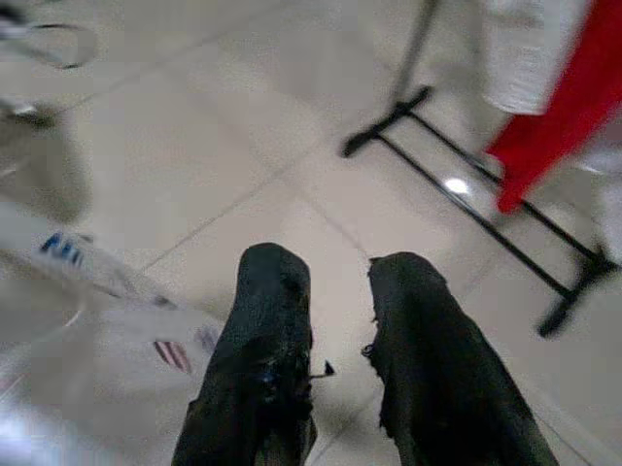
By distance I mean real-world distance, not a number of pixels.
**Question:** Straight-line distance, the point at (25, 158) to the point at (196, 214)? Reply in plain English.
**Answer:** From the point at (25, 158) to the point at (196, 214) it is 496 millimetres.

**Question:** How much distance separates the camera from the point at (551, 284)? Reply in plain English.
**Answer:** The estimated depth of the point at (551, 284) from the camera is 927 millimetres.

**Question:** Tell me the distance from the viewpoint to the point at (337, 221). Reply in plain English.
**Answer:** From where the picture was taken, the point at (337, 221) is about 956 millimetres away.

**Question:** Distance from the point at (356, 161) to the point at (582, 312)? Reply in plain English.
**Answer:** distance from the point at (582, 312) to the point at (356, 161) is roughly 652 millimetres

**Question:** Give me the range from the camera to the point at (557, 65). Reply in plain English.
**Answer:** The estimated depth of the point at (557, 65) from the camera is 610 millimetres.

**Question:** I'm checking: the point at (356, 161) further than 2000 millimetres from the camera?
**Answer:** no

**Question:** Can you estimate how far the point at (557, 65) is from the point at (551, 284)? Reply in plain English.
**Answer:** Straight-line distance, the point at (551, 284) to the point at (557, 65): 537 millimetres.

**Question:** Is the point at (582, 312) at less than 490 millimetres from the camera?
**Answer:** no

